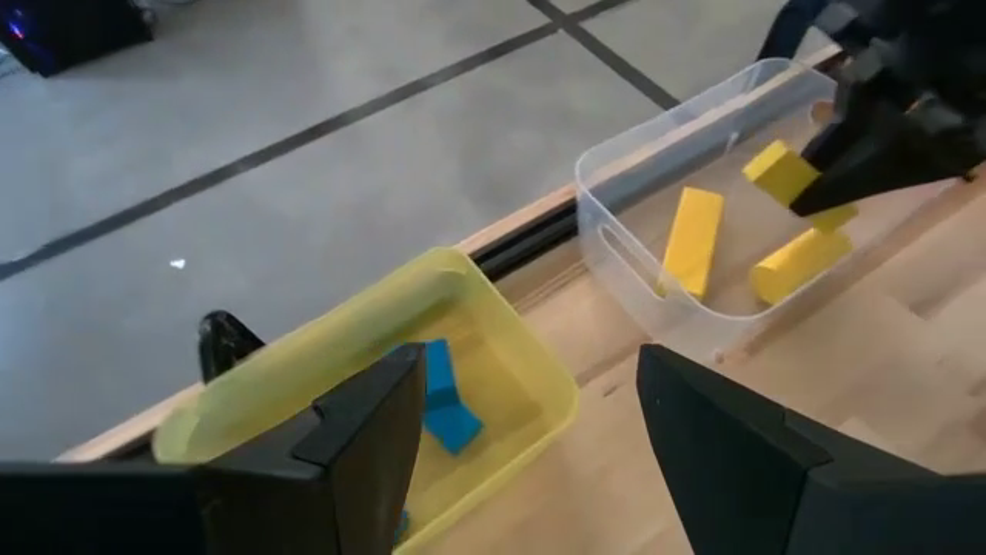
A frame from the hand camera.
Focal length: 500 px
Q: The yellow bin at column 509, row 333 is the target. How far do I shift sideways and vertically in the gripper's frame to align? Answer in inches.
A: left by 0.1 inches / down by 2.8 inches
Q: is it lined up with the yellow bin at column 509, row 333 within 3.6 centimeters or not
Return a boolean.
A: false
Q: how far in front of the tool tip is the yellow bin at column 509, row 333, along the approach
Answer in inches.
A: 6.6 inches
